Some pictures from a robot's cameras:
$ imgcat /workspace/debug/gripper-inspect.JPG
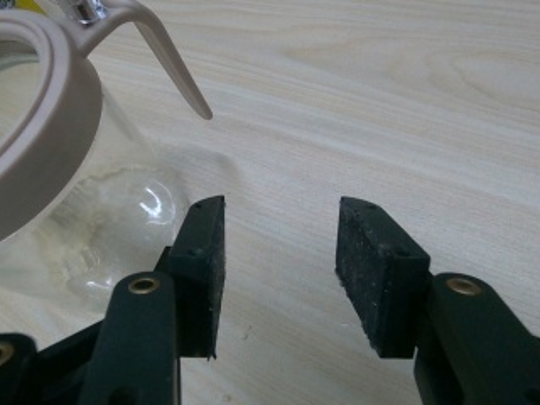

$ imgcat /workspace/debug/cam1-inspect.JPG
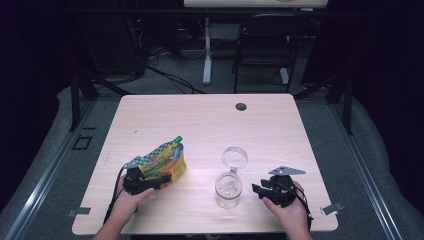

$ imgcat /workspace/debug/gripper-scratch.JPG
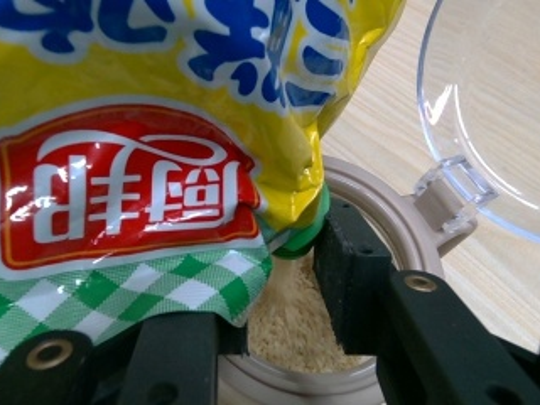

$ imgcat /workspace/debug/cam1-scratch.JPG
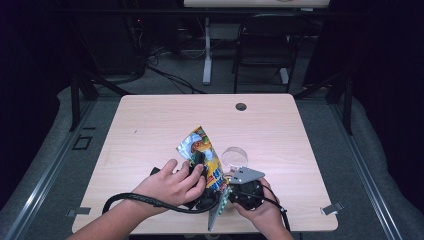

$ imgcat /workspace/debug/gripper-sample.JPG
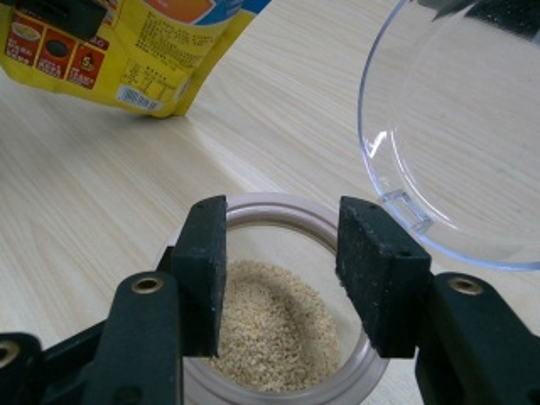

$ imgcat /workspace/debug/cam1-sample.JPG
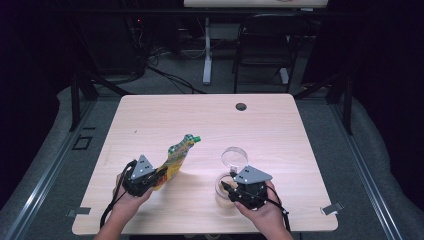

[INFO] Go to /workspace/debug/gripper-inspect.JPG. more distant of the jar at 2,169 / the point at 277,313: The point at 277,313
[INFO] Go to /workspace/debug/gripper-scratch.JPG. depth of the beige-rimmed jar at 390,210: 11.9 centimetres
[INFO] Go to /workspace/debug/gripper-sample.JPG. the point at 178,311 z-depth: 6.1 centimetres
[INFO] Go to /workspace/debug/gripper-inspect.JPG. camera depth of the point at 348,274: 10.1 centimetres
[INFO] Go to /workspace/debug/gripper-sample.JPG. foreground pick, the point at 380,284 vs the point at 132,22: The point at 380,284
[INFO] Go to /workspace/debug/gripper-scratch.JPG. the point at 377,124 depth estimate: 26.8 centimetres
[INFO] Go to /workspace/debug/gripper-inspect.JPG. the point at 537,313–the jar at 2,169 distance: 17.3 centimetres
